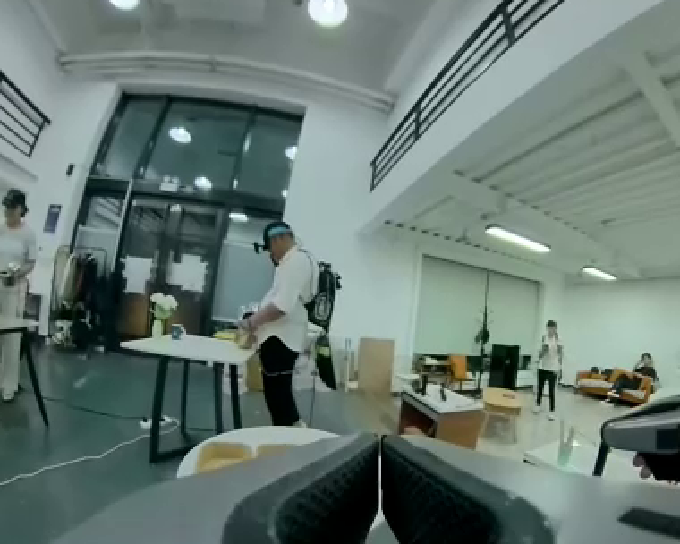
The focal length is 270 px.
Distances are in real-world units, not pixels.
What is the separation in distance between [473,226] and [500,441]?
10.185 feet

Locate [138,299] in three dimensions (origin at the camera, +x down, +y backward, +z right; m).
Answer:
(0.356, -3.742, -3.110)

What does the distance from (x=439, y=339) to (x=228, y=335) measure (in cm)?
351.0

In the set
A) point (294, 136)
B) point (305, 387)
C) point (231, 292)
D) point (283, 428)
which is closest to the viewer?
point (283, 428)

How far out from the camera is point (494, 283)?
4988mm

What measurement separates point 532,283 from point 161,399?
664.9cm

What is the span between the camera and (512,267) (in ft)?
16.703

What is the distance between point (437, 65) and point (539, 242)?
2.813 meters

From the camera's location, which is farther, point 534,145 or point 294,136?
point 294,136

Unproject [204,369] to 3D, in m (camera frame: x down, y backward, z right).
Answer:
(1.351, -3.582, -1.968)

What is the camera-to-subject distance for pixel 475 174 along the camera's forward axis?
259.8cm

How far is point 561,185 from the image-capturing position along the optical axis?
2.278m

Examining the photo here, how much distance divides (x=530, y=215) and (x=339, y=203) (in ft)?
9.287

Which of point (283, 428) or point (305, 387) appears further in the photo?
point (305, 387)

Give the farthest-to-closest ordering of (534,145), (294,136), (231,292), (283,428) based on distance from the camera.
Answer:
(294,136) → (231,292) → (534,145) → (283,428)

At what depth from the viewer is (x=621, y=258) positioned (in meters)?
3.372

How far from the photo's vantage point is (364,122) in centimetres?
468.8

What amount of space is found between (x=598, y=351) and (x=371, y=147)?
6509 millimetres

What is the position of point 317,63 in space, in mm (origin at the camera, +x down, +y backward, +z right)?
(-3463, -3999, -449)

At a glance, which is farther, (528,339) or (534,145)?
(528,339)

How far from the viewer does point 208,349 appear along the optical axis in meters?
1.490

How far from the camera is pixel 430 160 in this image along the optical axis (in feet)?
7.435

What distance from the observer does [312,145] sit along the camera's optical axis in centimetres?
441.5
